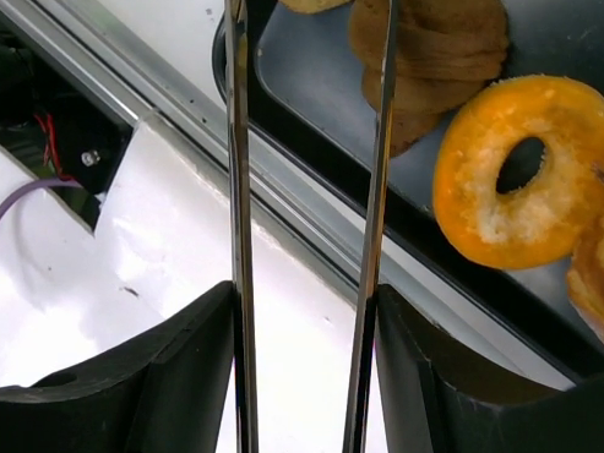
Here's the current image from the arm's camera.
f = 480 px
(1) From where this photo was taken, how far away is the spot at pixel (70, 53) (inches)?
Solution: The depth of the spot at pixel (70, 53) is 13.5 in.
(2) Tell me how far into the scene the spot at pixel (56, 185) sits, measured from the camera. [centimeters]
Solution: The camera is separated from the spot at pixel (56, 185) by 41.5 cm.
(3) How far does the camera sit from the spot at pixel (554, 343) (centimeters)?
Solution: The spot at pixel (554, 343) appears at a camera distance of 26.4 cm.
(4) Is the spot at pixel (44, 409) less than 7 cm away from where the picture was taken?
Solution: yep
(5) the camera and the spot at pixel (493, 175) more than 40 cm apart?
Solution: nope
